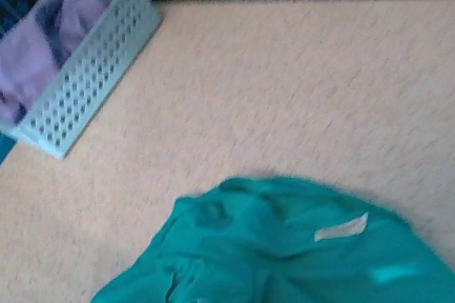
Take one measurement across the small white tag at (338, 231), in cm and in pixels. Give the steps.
Actual size ≈ 4.5 cm
Opposite edges: (314, 240), (367, 221)
Size in the image = √((367 - 314)² + (240 - 221)²) = 56 px
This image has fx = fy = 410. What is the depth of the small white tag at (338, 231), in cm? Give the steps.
Depth = focal length × actual size / size in the image = 410 × 4.5 / 56 = 32.9 cm
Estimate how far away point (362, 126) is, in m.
0.399
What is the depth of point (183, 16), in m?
0.622
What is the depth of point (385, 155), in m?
0.373
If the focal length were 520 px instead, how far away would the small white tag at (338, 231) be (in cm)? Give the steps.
Depth = focal length × actual size / size in the image = 520 × 4.5 / 56 = 41.8 cm
